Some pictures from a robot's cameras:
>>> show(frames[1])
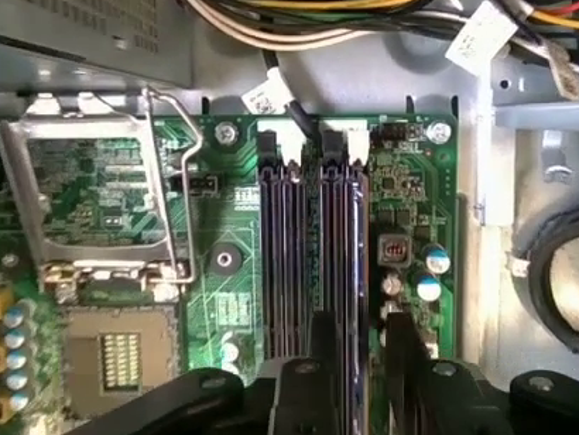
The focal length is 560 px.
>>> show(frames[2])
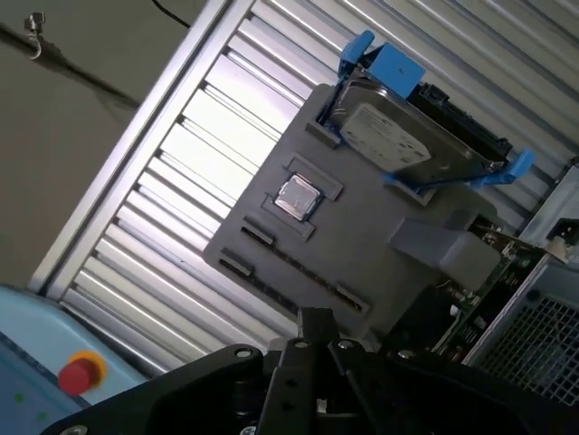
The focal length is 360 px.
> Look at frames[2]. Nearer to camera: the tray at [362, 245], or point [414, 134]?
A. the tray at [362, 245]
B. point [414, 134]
B
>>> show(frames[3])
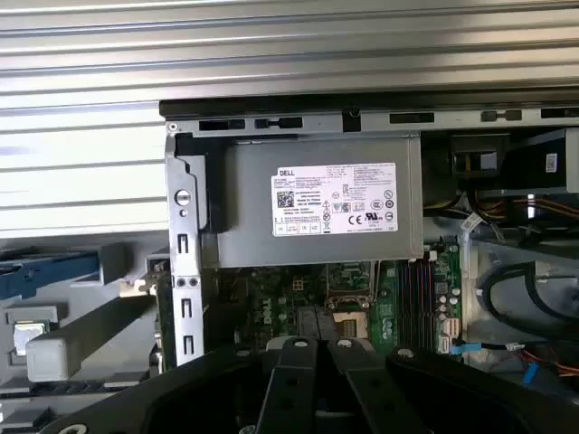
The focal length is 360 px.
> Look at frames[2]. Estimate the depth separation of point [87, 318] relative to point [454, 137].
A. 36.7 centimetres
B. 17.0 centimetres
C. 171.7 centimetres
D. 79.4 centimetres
B
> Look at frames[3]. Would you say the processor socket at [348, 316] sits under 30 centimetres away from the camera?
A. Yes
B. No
B
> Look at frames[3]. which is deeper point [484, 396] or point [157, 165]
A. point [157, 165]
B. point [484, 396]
A
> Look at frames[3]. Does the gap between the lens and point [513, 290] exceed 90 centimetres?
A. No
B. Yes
A
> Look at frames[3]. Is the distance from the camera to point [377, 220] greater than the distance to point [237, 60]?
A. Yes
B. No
B
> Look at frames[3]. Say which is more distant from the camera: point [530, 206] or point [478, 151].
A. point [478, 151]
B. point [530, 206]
B
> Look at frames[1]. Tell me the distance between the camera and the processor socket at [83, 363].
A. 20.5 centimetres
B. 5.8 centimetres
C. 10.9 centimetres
A
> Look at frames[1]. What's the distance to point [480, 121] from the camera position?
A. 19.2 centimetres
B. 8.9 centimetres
A
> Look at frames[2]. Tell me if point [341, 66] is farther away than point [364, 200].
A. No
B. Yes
A
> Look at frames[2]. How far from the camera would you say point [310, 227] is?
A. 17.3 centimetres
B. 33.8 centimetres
B
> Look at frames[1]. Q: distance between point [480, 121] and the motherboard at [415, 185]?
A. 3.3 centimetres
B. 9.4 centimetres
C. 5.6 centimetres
A
